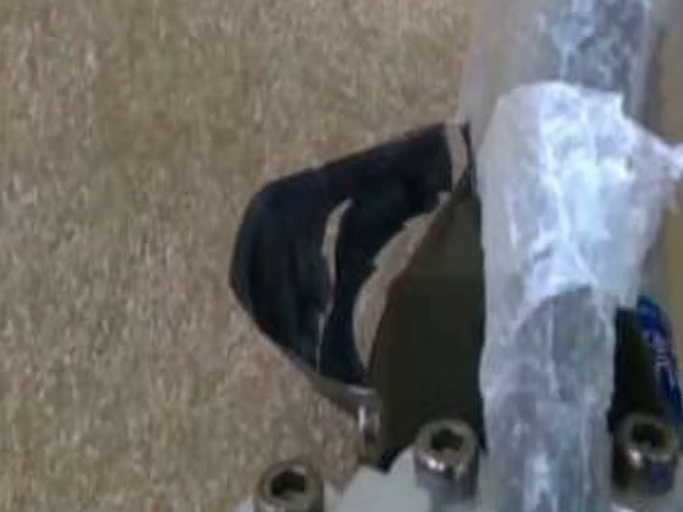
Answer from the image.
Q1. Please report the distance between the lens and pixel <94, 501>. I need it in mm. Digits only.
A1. 304

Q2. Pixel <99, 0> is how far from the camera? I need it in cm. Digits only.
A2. 36

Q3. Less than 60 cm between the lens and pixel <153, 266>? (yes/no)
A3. yes

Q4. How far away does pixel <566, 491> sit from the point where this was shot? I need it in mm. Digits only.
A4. 97

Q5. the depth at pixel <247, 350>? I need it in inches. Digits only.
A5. 13

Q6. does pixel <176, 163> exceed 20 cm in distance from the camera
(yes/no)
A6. yes

